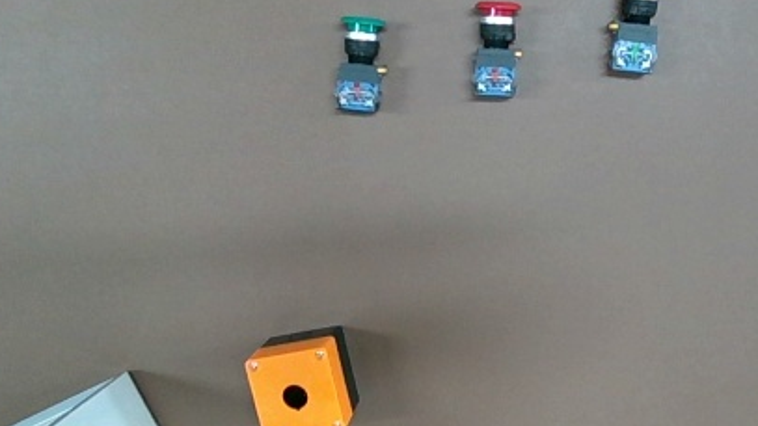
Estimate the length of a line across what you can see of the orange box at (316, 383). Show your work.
Actual span ≈ 8.7 cm
Edge pixels: (253, 397), (353, 375)
Apparent span = √((353 - 253)² + (397 - 375)²) = 102 px
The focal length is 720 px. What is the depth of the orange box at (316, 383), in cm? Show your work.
Depth = focal length · actual span / apparent span = 720 · 8.7 / 102 = 61.4 cm
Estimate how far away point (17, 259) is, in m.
0.66
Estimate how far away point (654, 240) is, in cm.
64.3
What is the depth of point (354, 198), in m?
0.65
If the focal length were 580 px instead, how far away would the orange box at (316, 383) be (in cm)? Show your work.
Depth = focal length · actual span / apparent span = 580 · 8.7 / 102 = 49.5 cm
